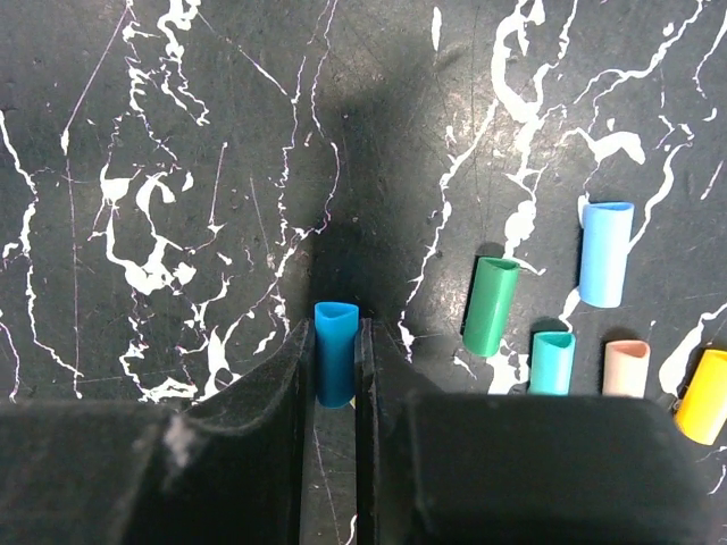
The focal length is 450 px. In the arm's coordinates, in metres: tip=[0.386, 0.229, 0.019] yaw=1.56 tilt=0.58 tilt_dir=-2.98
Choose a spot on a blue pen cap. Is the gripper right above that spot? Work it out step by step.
Blue pen cap: pixel (335, 355)
Going straight down, the gripper lands at: (340, 327)
Offset right in the picture ≈ 0.002 m
Offset up in the picture ≈ 0.000 m
Picture right, in the arm's axes = (cos(yaw), sin(yaw)) = (cos(1.56), sin(1.56)) = (0.011, 1.000)
Picture up, in the arm's axes = (-sin(yaw), cos(yaw)) = (-1.000, 0.011)
Move = offset right × picture right + offset up × picture up = 0.002 × (0.011, 1.000) + 0.000 × (-1.000, 0.011) = (0.000, 0.002) m
New position = tip + move = (0.386, 0.229) + (0.000, 0.002) = (0.386, 0.231) m
Distance to move = √(0.000² + 0.002²) = 0.002 m
Lined up (within 0.02 m)? 0.002 < 0.02, so yes
